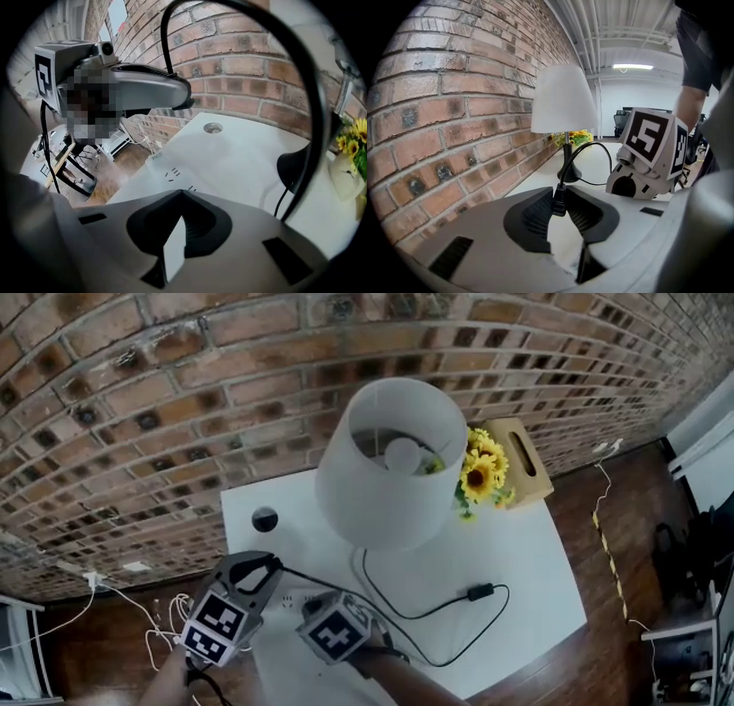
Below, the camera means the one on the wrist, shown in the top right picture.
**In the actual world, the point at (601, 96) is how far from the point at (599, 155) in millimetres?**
3432 mm

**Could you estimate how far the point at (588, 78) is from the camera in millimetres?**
2581 mm

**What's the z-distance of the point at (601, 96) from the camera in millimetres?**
2883 mm

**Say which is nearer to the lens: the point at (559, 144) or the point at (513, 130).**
the point at (513, 130)

